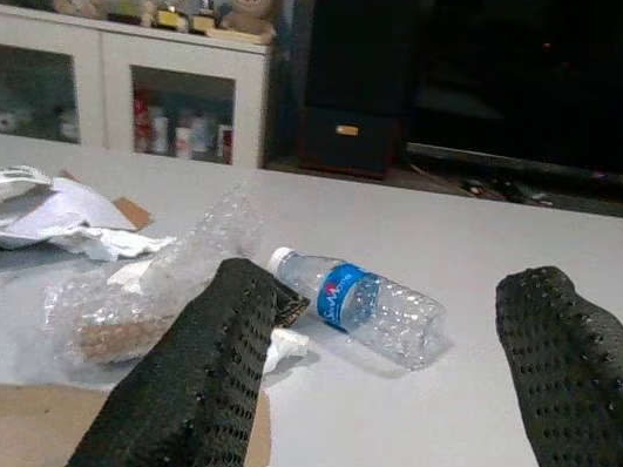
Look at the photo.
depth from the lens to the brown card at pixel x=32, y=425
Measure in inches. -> ~9.7 inches
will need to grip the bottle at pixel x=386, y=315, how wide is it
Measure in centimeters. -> ~4.7 centimeters
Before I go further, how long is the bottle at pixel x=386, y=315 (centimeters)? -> ~15.5 centimeters
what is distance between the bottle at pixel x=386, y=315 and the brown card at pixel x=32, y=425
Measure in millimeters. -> ~214 millimeters
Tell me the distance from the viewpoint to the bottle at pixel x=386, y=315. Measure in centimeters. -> ~33.9 centimeters
